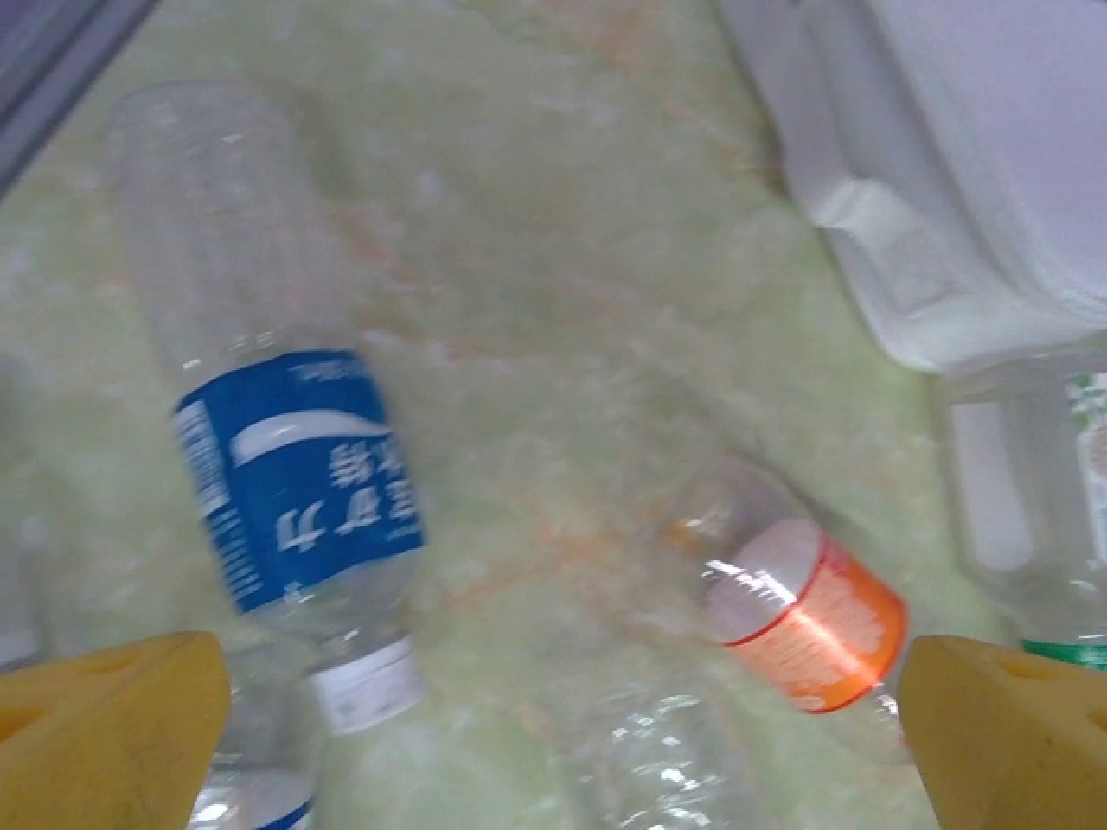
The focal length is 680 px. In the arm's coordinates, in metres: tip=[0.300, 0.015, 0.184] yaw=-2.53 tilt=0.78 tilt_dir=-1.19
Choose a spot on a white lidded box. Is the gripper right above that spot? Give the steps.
White lidded box: pixel (1005, 139)
Where the gripper would land: (463, 596)
Offset right in the image ≈ 0.175 m
Offset up in the image ≈ 0.158 m
Image right, in the arm's axes = (cos(yaw), sin(yaw)) = (cos(-2.53), sin(-2.53)) = (-0.819, -0.574)
Image up, in the arm's axes = (-sin(yaw), cos(yaw)) = (0.574, -0.819)
Move = offset right · image right + offset up · image up = 0.175 · (-0.819, -0.574) + 0.158 · (0.574, -0.819) = (-0.053, -0.230) m
New position = tip + move = (0.300, 0.015) + (-0.053, -0.230) = (0.247, -0.215) m
Length of the move = √((-0.053)² + (-0.230)²) = 0.236 m
Lined up (within 0.02 m)? 0.236 ≥ 0.02, so no
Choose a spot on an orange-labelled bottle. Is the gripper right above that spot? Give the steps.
Orange-labelled bottle: pixel (815, 612)
Where the gripper would land: (463, 596)
Offset right in the image ≈ 0.110 m
Offset up in the image ≈ -0.003 m
Image right, in the arm's axes = (cos(yaw), sin(yaw)) = (cos(-2.53), sin(-2.53)) = (-0.819, -0.574)
Image up, in the arm's axes = (-sin(yaw), cos(yaw)) = (0.574, -0.819)
Move = offset right · image right + offset up · image up = 0.110 · (-0.819, -0.574) + (-0.003) · (0.574, -0.819) = (-0.092, -0.061) m
New position = tip + move = (0.300, 0.015) + (-0.092, -0.061) = (0.208, -0.046) m
Length of the move = √((-0.092)² + (-0.061)²) = 0.110 m
Lined up (within 0.02 m)? 0.110 ≥ 0.02, so no
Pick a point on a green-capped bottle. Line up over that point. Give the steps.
Green-capped bottle: pixel (1012, 502)
Where the gripper would land: (463, 596)
Offset right in the image ≈ 0.225 m
Offset up in the image ≈ 0.040 m
Image right, in the arm's axes = (cos(yaw), sin(yaw)) = (cos(-2.53), sin(-2.53)) = (-0.819, -0.574)
Image up, in the arm's axes = (-sin(yaw), cos(yaw)) = (0.574, -0.819)
Move = offset right · image right + offset up · image up = 0.225 · (-0.819, -0.574) + 0.040 · (0.574, -0.819) = (-0.161, -0.162) m
New position = tip + move = (0.300, 0.015) + (-0.161, -0.162) = (0.139, -0.147) m
Length of the move = √((-0.161)² + (-0.162)²) = 0.228 m
Already lined up (within 0.02 m)? 0.228 ≥ 0.02, so no
